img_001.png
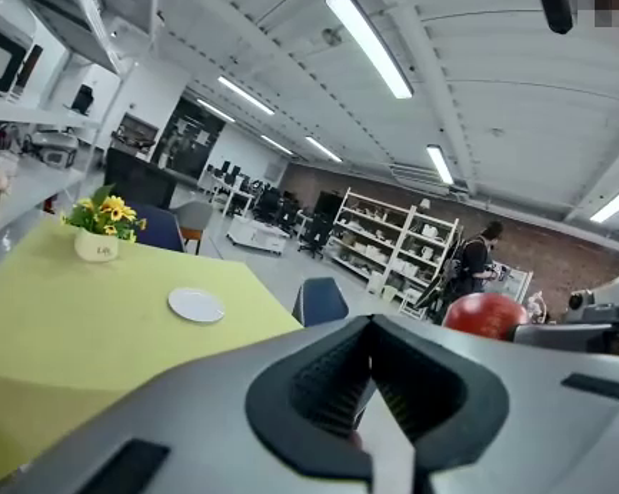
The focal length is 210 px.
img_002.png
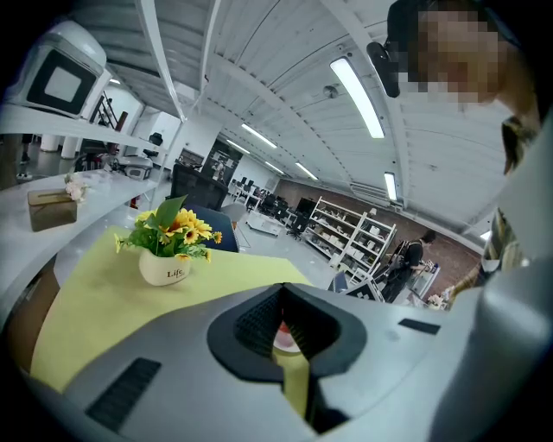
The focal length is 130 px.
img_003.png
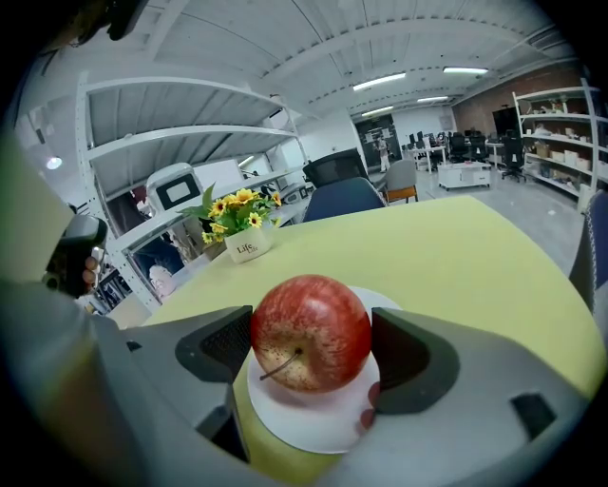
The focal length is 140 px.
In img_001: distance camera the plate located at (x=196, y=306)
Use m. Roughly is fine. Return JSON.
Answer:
{"value_m": 0.6}
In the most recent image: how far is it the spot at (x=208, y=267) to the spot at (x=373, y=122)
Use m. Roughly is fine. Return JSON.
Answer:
{"value_m": 6.3}
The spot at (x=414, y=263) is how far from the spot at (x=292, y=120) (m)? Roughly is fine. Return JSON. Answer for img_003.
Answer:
{"value_m": 2.1}
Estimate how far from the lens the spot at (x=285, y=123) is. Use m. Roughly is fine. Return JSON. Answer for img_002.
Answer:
{"value_m": 2.9}
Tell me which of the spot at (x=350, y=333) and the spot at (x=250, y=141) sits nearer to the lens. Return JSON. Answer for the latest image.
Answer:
{"value": "spot at (x=350, y=333)"}
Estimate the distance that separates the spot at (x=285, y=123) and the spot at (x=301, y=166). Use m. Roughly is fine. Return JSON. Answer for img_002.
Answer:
{"value_m": 1.7}
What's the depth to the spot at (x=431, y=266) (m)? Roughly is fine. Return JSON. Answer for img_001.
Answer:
{"value_m": 3.9}
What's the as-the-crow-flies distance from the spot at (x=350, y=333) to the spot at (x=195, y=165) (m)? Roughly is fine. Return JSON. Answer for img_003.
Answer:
{"value_m": 1.7}
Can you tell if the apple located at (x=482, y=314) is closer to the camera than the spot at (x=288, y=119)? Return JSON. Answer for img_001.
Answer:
{"value": true}
